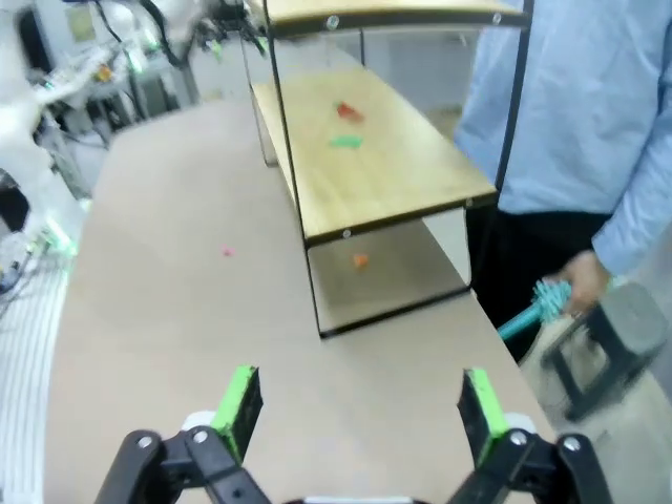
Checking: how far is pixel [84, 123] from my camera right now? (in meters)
2.044m
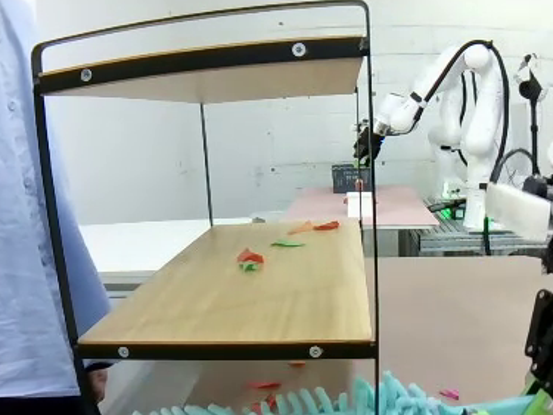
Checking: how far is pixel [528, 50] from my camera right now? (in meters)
3.321m
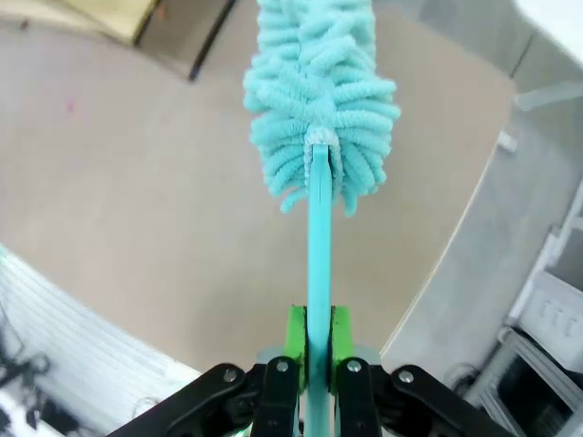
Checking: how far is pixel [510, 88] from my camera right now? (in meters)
0.357m
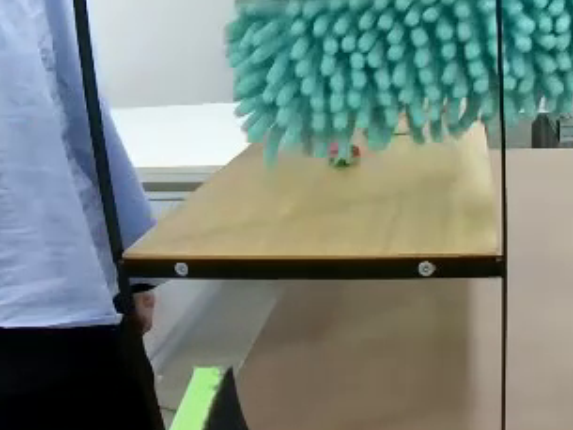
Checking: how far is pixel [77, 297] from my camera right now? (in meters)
0.548m
